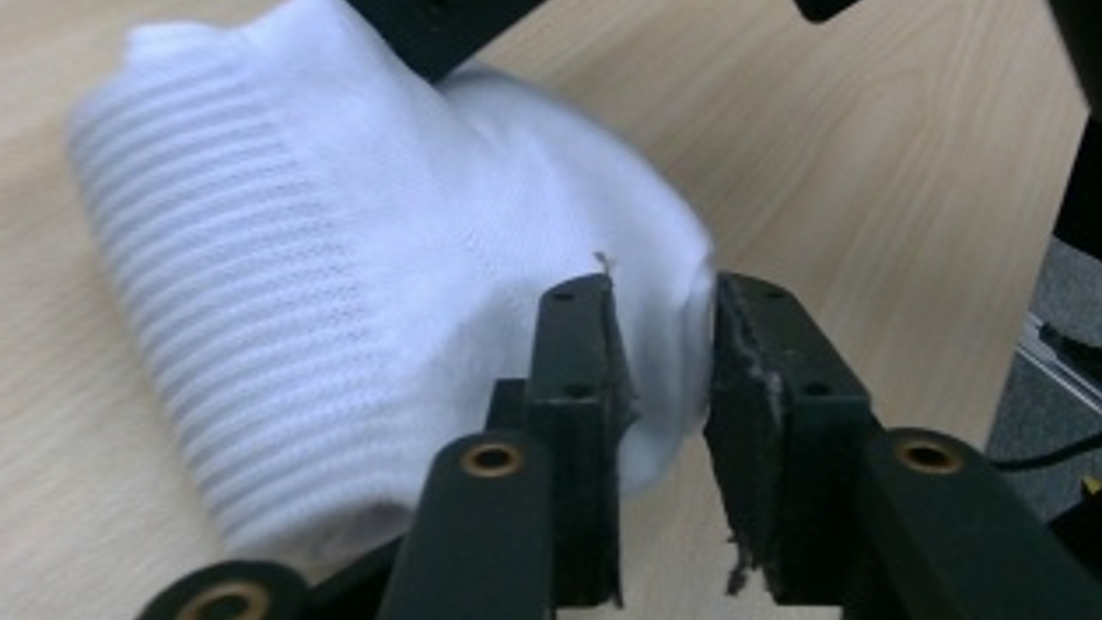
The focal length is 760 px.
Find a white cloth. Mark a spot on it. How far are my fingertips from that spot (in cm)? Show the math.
Where the fingertips would meet: at (666, 334), depth ~ 11.4 cm
White cloth: at (348, 211), depth ~ 11.1 cm
Forward = object depth - fingertip depth = 11.1 - 11.4 = -0.3 cm
Right of the fingertips ~ -4.7 cm
Down from the fingertips ~ -1.8 cm
Distance = sqrt(forward**2 + right**2 + down**2) = sqrt((-0.3)**2 + (-4.7)**2 + (-1.8)**2) = 5.0 cm
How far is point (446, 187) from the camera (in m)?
0.118
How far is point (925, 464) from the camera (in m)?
0.070
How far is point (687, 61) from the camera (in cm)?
22.1
